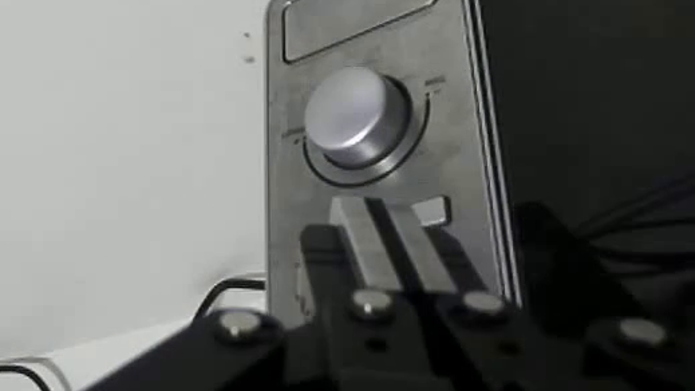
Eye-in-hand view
Query: Determine whether the round knob at (356, 115) is positioned at a distance of less than 0.1 meters from the camera.
Result: no
Query: Determine whether the surface at (470, 74) is positioned at a distance of less than 0.2 meters from the camera.
Result: no
Query: Determine whether the surface at (671, 168) is positioned at a distance of less than 0.11 meters from the camera.
Result: no
Query: Determine whether the surface at (427, 118) is positioned at a distance of less than 0.6 meters from the camera.
Result: yes
Query: Determine whether the surface at (662, 168) is positioned at a distance of less than 0.4 meters from the camera.
Result: yes
Query: Determine whether the surface at (201, 48) is positioned at a distance of less than 0.9 meters from the camera.
Result: yes
Query: Length of the straight line joining the surface at (470, 74) and the round knob at (356, 115)?
Result: 0.035 meters
